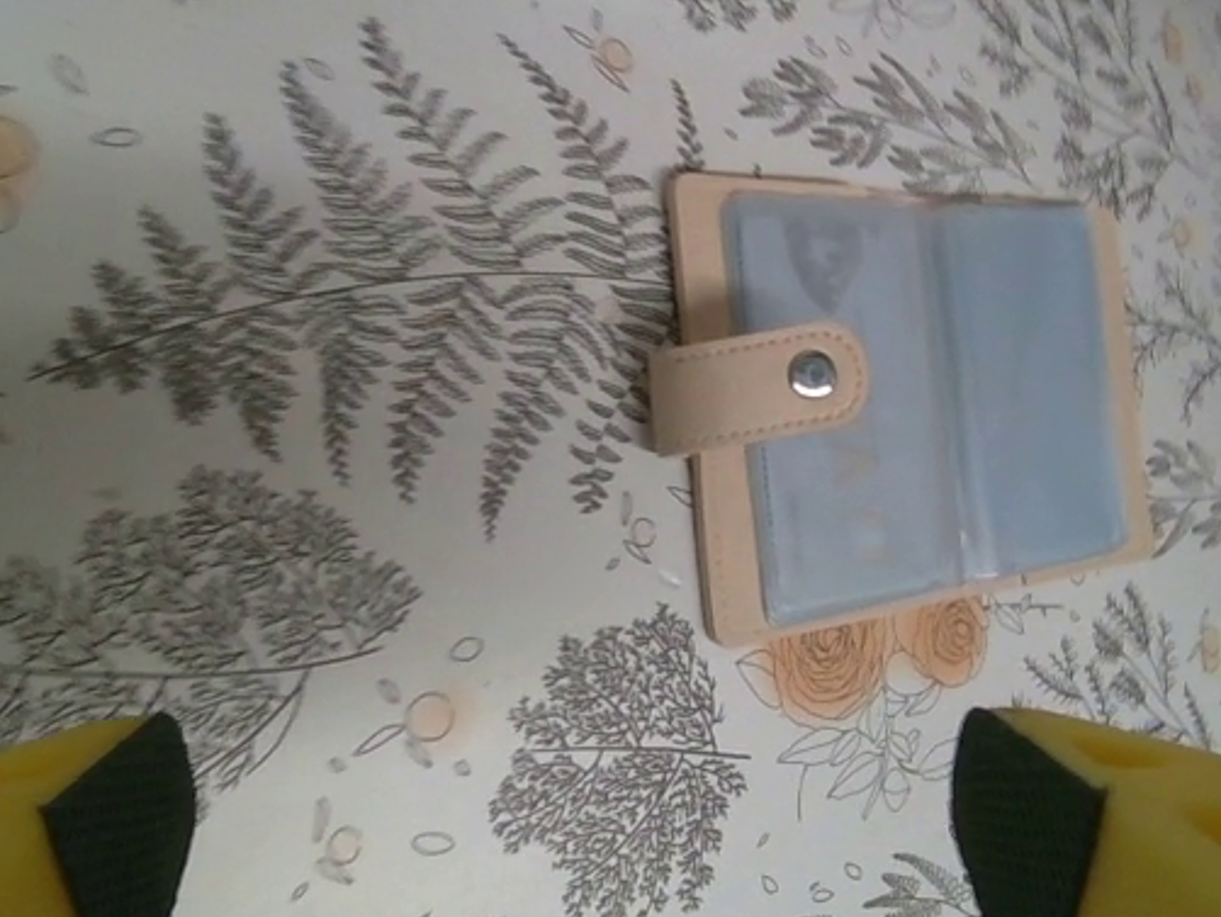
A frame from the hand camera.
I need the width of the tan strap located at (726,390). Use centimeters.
2.0
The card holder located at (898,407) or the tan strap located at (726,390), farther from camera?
card holder
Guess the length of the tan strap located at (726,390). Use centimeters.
4.4
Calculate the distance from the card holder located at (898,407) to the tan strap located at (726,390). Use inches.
2.5
